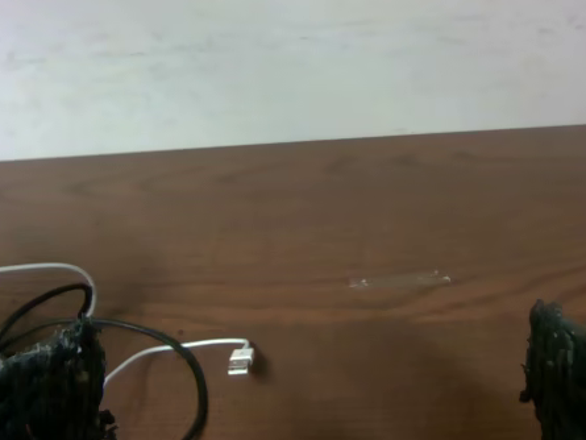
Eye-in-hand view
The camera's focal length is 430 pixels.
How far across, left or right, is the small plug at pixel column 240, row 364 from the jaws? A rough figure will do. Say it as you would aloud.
left by two inches
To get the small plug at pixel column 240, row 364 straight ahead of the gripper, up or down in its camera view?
down
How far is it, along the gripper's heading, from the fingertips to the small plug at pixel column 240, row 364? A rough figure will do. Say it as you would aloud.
six inches
